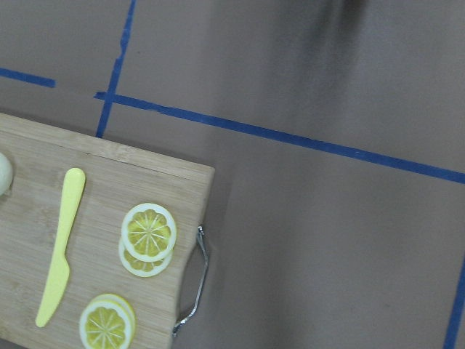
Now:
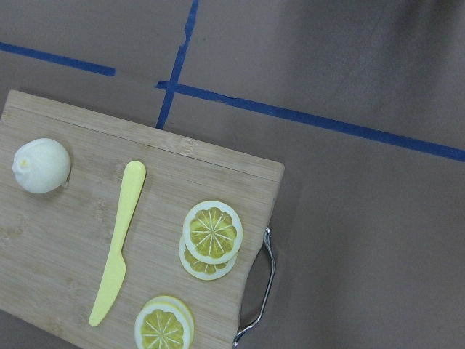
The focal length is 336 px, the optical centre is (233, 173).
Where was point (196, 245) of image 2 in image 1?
[134, 245]
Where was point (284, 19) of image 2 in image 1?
[211, 35]
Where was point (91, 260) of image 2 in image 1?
[35, 264]
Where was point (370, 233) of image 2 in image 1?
[290, 227]
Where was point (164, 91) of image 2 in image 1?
[102, 101]
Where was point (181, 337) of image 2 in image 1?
[123, 331]
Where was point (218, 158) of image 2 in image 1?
[153, 164]
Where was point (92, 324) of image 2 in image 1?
[39, 325]
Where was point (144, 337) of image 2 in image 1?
[89, 334]
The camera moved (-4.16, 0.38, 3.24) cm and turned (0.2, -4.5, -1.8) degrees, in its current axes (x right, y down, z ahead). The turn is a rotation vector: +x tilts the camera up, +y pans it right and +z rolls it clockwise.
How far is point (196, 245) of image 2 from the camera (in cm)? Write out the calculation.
In image 1: (134, 245)
Lens distortion: small
With the camera's turn undone = (134, 245) rotated by (-0.2, 4.5, 1.8) degrees = (160, 242)
Parallax in x = 160 − 196 = -36 px
Pixels from centre = 160 − 233 = -73 px
Depth = (focal length × move right − pixels from centre × move ahead) ÷ parallax = (336 × (-4.16) − (-73) × 3.24) ÷ (-36) = (-1397.76 − (-236.52)) ÷ (-36) = -1161.24 ÷ (-36) = 32.3 cm
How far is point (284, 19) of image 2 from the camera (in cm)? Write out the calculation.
In image 1: (211, 35)
Lens distortion: small
With the camera's turn undone = (211, 35) rotated by (-0.2, 4.5, 1.8) degrees = (242, 36)
Parallax in x = 242 − 284 = -42 px
Pixels from centre = 242 − 233 = 9 px
Depth = (focal length × move right − pixels from centre × move ahead) ÷ parallax = (336 × (-4.16) − 9 × 3.24) ÷ (-42) = (-1397.76 − 29.16) ÷ (-42) = -1426.92 ÷ (-42) = 34.0 cm
